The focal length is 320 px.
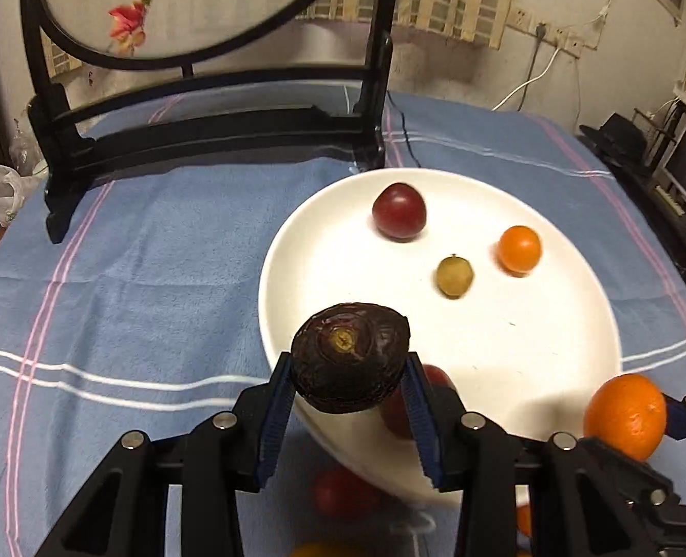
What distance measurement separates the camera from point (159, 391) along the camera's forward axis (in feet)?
0.520

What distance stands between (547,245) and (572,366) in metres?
0.109

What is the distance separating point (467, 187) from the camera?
0.258 meters

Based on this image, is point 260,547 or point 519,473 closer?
point 519,473

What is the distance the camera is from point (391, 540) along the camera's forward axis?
0.119 metres

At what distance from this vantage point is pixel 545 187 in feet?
1.106

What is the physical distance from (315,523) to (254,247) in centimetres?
19.3

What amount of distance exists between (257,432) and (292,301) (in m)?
0.113

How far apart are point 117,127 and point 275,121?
0.309 m

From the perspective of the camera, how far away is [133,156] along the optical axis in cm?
25.7

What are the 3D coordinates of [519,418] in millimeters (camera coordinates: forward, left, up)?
(159, -109, -86)

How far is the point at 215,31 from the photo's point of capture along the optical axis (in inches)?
7.40

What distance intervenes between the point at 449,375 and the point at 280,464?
111mm

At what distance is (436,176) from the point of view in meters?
0.258

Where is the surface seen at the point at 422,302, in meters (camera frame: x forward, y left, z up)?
(0.209, -0.054, -0.016)

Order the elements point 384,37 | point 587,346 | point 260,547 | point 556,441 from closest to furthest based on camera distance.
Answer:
point 556,441 < point 260,547 < point 587,346 < point 384,37

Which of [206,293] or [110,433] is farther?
[206,293]

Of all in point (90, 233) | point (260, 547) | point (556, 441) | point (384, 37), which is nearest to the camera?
point (556, 441)

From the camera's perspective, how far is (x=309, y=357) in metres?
0.108

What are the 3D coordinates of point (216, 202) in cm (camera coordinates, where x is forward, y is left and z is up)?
(26.3, 11.4, 6.9)

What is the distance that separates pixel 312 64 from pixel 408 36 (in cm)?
76.0

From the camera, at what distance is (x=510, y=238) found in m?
0.220

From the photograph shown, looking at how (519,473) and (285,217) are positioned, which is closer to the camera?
(519,473)
